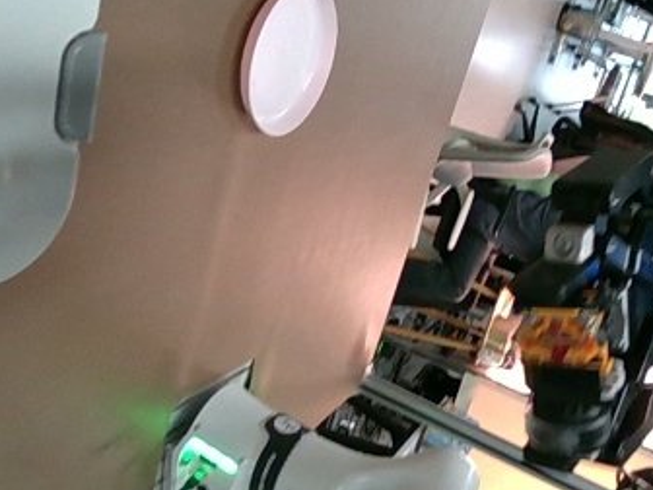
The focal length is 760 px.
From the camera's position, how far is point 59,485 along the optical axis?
0.874 metres

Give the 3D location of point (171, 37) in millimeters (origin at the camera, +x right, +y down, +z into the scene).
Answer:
(-144, -196, 753)

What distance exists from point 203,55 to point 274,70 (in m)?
0.129

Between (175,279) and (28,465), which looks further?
(175,279)

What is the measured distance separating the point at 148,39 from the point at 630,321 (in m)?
0.537

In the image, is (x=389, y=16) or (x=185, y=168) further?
(x=389, y=16)

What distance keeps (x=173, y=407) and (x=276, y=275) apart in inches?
9.76

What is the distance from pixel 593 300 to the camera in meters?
0.334

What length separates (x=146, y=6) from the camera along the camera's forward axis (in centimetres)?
70.9

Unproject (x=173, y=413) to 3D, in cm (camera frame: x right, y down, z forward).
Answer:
(-20.1, 22.6, 103.8)

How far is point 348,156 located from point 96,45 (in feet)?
2.589

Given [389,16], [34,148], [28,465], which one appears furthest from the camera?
[389,16]

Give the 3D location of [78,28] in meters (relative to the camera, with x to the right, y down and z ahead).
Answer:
(-0.135, -0.120, 0.446)

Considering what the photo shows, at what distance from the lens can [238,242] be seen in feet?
3.332

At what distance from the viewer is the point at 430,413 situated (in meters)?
1.710

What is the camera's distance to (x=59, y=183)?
0.481m

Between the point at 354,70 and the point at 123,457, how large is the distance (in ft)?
2.038

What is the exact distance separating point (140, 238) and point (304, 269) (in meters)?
0.441

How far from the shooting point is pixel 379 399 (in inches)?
69.74

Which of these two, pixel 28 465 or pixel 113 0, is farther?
pixel 28 465

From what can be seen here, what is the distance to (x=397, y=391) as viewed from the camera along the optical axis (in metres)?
1.762

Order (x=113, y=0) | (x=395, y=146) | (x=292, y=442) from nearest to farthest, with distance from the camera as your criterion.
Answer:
(x=113, y=0), (x=292, y=442), (x=395, y=146)

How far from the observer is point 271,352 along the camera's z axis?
1.255 meters
